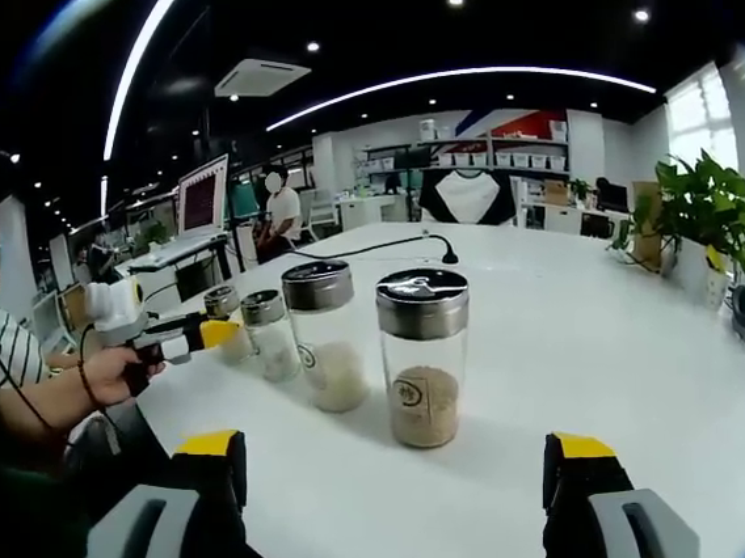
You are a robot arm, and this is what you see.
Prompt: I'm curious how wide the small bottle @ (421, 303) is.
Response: about 4.9 centimetres

